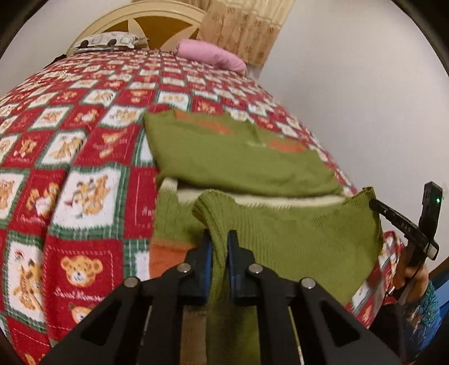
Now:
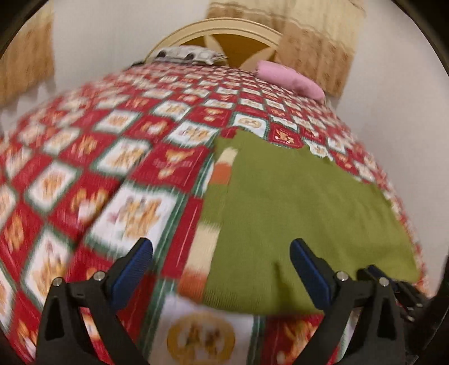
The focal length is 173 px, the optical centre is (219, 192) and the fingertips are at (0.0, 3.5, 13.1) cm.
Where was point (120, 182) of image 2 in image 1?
[67, 170]
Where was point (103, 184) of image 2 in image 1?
[51, 177]
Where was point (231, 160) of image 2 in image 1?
[162, 132]
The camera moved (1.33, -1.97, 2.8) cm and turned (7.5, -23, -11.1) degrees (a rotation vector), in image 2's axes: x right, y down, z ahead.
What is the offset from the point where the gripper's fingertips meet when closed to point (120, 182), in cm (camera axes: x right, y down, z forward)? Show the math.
Same point in image 1: (67, 170)
Lens distortion: too large to triangulate
Depth by eye ≈ 19.1 cm
Right of the camera ≈ -12.4 cm
Down from the camera ≈ -1.3 cm
Offset = (right, down, depth) − fingertips = (-12.4, -1.3, 19.1) − (0.0, 3.5, 13.1) = (-12.4, -4.8, 6.0) cm
Is that point where the fingertips would close? no
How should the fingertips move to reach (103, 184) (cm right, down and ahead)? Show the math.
Same point in image 1: (51, 177)
Lens distortion: too large to triangulate
Depth by eye ≈ 18.1 cm
Right of the camera ≈ -14.5 cm
Down from the camera ≈ -1.0 cm
Offset = (right, down, depth) − fingertips = (-14.5, -1.0, 18.1) − (0.0, 3.5, 13.1) = (-14.5, -4.5, 5.0) cm
Is that point where the fingertips would close? no
